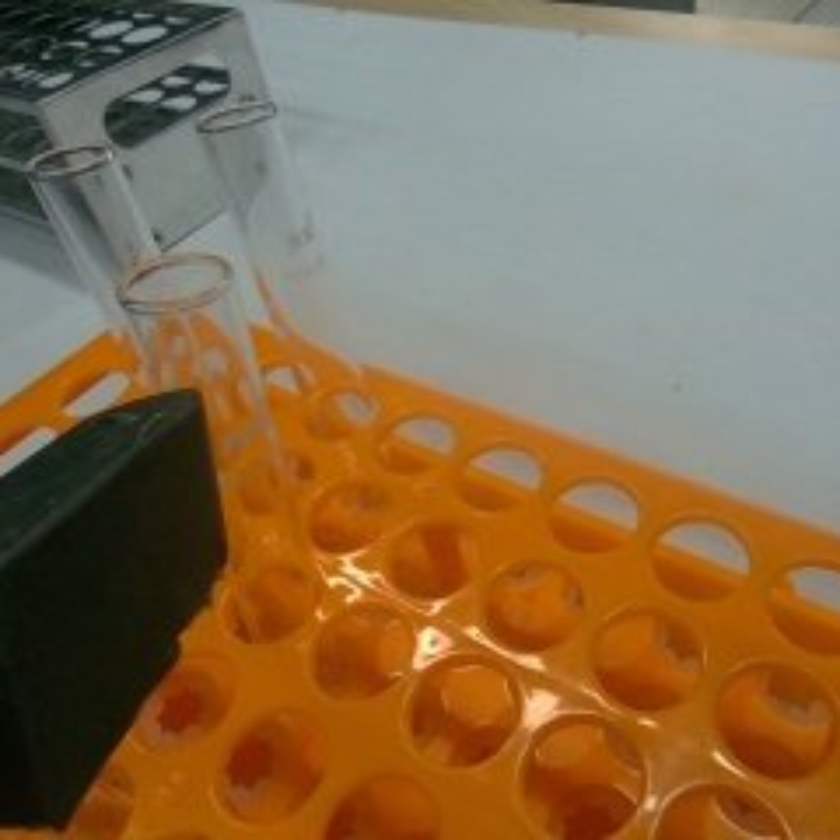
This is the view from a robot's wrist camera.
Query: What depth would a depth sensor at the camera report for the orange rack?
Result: ~5.1 in.
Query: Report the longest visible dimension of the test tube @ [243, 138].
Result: ~2.4 in.
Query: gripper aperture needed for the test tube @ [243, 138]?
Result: ~0.6 in.
